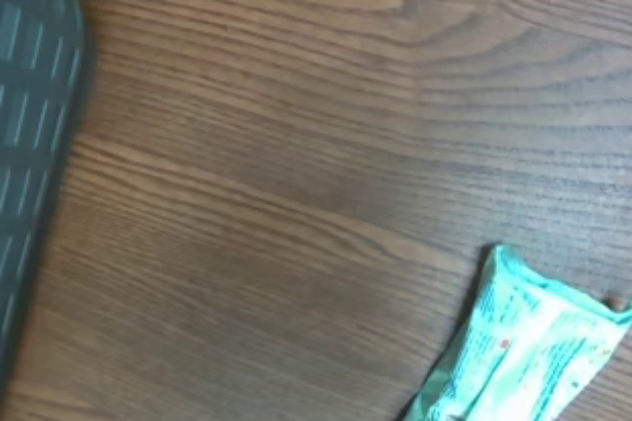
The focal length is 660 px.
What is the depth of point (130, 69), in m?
0.39
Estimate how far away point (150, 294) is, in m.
0.41
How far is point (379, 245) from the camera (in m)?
0.37
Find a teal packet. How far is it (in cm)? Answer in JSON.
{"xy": [531, 349], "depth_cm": 34.1}
